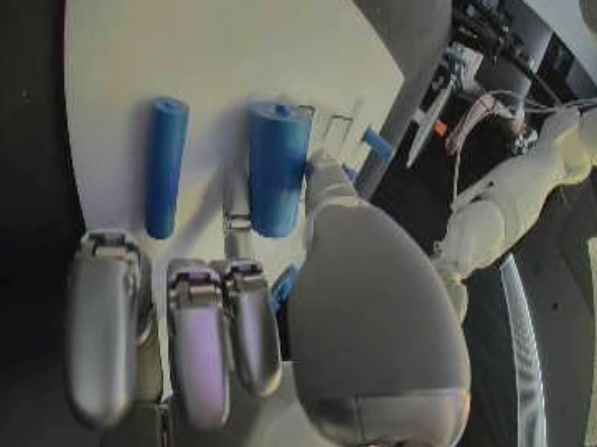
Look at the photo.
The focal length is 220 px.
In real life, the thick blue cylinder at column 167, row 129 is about 5 cm long.
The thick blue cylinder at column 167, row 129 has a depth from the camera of 7 cm.
